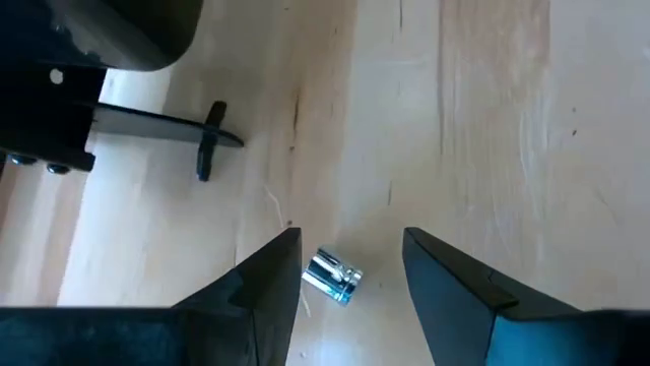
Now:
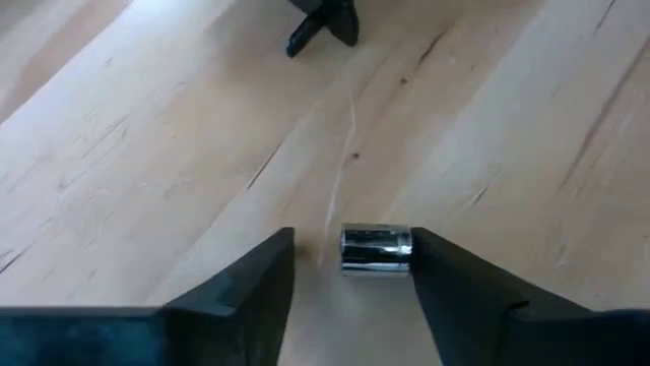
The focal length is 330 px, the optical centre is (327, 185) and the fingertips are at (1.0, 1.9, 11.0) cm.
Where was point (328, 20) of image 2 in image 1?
[215, 143]
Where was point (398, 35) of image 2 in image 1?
[270, 116]
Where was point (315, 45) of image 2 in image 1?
[217, 163]
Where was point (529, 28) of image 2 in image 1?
[354, 55]
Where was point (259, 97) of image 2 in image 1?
[202, 221]
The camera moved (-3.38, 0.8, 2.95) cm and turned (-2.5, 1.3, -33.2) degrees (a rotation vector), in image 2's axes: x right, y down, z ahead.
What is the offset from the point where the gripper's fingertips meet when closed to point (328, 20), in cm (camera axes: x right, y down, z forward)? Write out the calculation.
Match in image 1: (215, 143)
Lens distortion: small
Without the rotation = (215, 143) rotated by (2.5, -1.3, 33.2) degrees = (252, 71)
Parallax in x = 252 - 328 = -76 px
Pixels from centre = 252 - 327 = -75 px
Depth = (focal length * move right - pixels from centre * move ahead) / parallax = (330 * (-3.38) - (-75) * 2.95) / (-76) = (-1115.4 - (-221.25)) / (-76) = -894.15 / (-76) = 11.8 cm
Right of the camera = (x - centre x) * depth / focal length = (328 - 327) * 11.8 / 330 = 0.0 cm
Down from the camera = (y - centre y) * depth / focal length = (20 - 185) * 11.8 / 330 = -5.9 cm
Offset = (right, down, depth) - fingertips = (0.0, -5.9, 11.8) - (1.0, 1.9, 11.0) = (-1.0, -7.8, 0.8) cm
Between the fingers? no
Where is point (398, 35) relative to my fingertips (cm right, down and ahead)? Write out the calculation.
Match in image 1: (270, 116)
Lens distortion: small
Without the rotation = (270, 116) rotated by (2.5, -1.3, 33.2) degrees = (314, 79)
Parallax in x = 314 - 398 = -84 px
Pixels from centre = 314 - 327 = -13 px
Depth = (focal length * move right - pixels from centre * move ahead) / parallax = (330 * (-3.38) - (-13) * 2.95) / (-84) = (-1115.4 - (-38.35)) / (-84) = -1077.05 / (-84) = 12.8 cm
Right of the camera = (x - centre x) * depth / focal length = (398 - 327) * 12.8 / 330 = 2.8 cm
Down from the camera = (y - centre y) * depth / focal length = (35 - 185) * 12.8 / 330 = -5.8 cm
Offset = (right, down, depth) - fingertips = (2.8, -5.8, 12.8) - (1.0, 1.9, 11.0) = (1.8, -7.7, 1.8) cm
Between the fingers? no
